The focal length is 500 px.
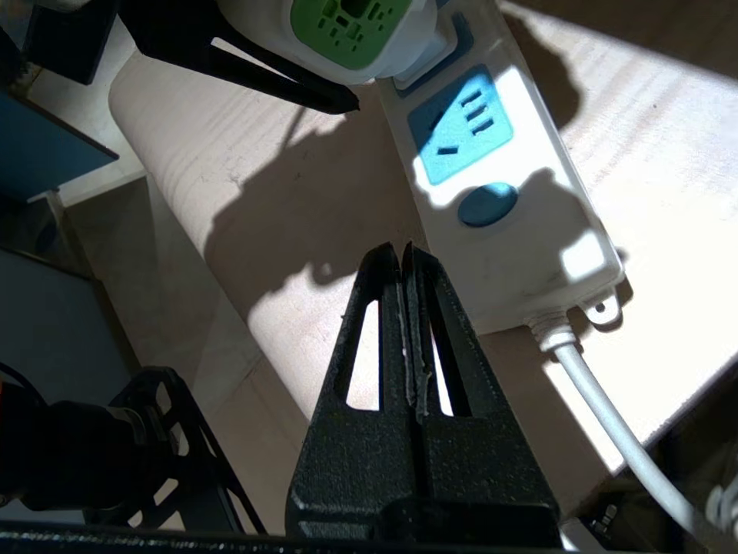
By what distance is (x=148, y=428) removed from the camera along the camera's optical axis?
0.432 m

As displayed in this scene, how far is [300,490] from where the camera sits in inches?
2.69

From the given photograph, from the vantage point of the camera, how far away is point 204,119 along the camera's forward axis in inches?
12.82

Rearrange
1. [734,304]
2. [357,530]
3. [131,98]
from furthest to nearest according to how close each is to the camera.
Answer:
[131,98], [734,304], [357,530]

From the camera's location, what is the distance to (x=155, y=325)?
52.90 inches

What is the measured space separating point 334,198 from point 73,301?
4.073ft

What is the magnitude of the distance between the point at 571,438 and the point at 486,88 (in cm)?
12.3

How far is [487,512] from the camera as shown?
0.066 meters

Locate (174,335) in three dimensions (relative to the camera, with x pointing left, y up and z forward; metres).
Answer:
(0.522, -0.155, 1.302)

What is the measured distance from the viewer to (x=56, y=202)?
1567 millimetres

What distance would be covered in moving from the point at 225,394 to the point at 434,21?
1.138 metres

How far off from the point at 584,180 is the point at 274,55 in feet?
0.380

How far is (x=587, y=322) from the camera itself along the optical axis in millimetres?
169

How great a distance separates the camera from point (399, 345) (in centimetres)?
9.4

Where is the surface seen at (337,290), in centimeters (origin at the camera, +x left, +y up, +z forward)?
(1.5, -0.6, 22.3)

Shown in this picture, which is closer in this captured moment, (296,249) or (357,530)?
(357,530)

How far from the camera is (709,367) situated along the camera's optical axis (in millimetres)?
145

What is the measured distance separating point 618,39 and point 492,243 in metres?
0.103

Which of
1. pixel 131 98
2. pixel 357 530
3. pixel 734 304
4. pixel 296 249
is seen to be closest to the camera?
pixel 357 530

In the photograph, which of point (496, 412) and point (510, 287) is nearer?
point (496, 412)

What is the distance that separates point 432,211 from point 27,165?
5.643 ft

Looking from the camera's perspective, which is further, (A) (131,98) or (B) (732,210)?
(A) (131,98)

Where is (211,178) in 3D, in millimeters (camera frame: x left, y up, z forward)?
(97, 61, 301)
